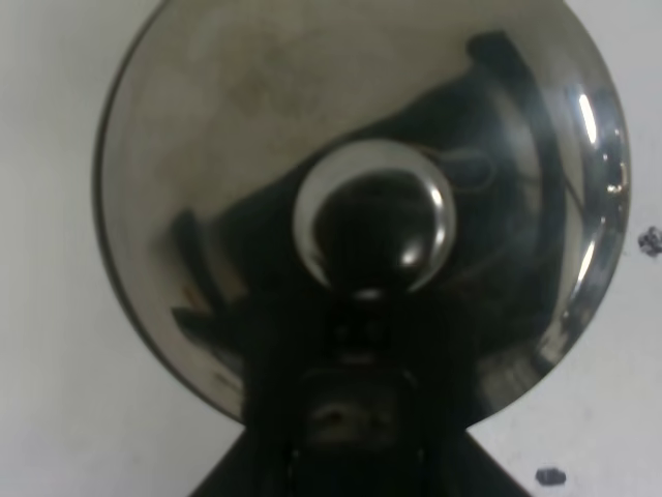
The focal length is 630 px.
[INFO] distance between the point at [637, 184] and the point at [90, 144] (cm): 19
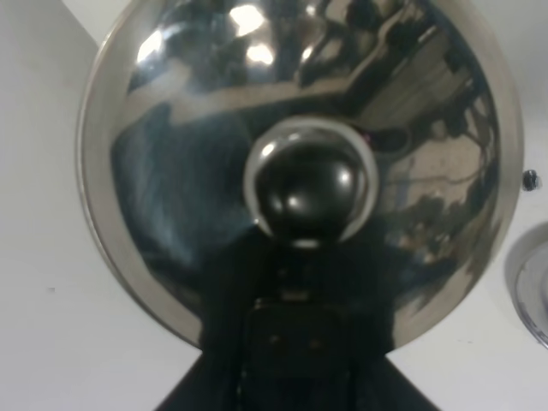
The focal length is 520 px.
[INFO] distance between the point at [49, 376] and the point at [87, 274] (cm): 7
